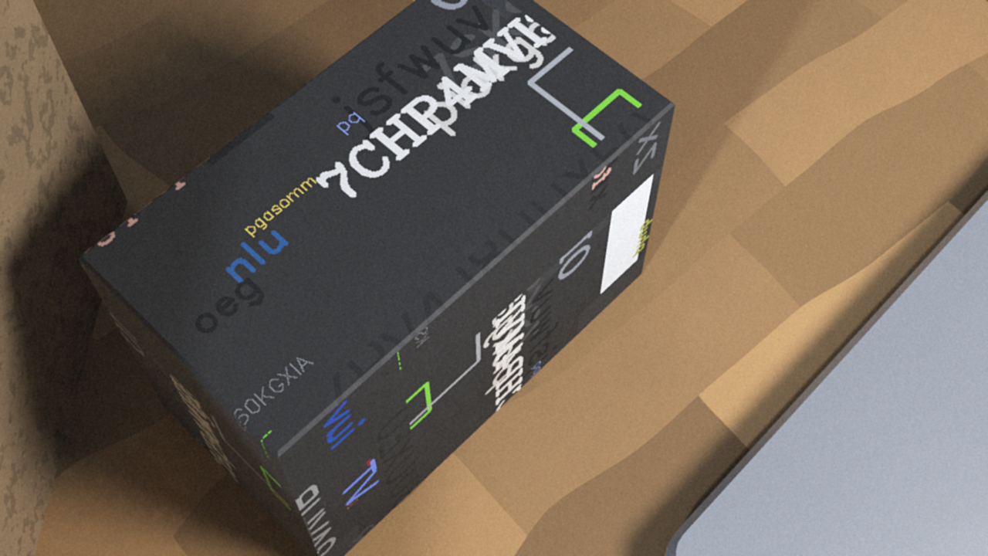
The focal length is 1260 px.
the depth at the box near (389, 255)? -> 26.9 centimetres
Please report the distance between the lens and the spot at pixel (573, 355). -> 34.6 centimetres
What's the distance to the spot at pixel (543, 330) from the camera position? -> 32.3 centimetres
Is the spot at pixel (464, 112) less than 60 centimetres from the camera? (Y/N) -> Y
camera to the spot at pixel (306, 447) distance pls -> 25.5 centimetres
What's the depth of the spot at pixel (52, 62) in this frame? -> 30.9 centimetres
